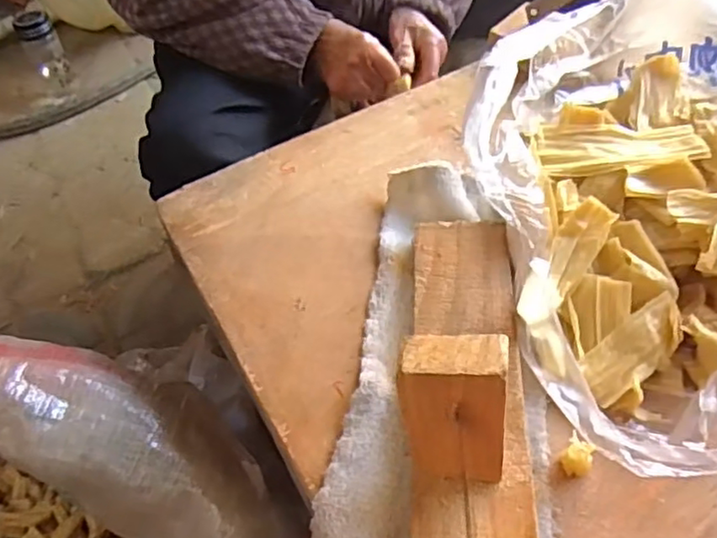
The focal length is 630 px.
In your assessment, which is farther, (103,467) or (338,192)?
(338,192)

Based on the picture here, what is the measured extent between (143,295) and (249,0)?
54.2cm

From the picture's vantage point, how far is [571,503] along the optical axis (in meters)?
0.33

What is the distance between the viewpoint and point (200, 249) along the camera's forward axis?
450 millimetres

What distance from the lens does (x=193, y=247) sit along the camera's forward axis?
1.480 feet

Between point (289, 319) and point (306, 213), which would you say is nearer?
point (289, 319)

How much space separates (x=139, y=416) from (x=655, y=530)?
0.32 metres

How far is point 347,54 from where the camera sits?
25.88 inches

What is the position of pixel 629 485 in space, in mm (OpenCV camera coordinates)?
(140, 113, 332)

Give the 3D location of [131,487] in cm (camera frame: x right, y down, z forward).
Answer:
(-15.1, 14.6, 40.8)

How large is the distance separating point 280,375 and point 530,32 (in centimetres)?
24.2

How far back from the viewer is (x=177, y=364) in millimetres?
854

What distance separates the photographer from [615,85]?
1.499 ft

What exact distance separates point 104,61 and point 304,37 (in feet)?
3.17

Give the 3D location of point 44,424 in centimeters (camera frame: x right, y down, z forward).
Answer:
(-21.5, 10.6, 41.7)

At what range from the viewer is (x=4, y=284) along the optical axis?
1.03 m

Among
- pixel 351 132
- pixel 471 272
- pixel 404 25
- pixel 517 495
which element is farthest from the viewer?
pixel 404 25

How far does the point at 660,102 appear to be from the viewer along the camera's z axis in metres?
0.43

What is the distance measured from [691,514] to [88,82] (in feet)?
4.55

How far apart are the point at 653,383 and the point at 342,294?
0.632 feet

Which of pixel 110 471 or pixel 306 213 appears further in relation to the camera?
pixel 306 213

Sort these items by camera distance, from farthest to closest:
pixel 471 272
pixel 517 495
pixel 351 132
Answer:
pixel 351 132 > pixel 471 272 > pixel 517 495

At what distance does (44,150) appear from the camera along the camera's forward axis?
1215mm
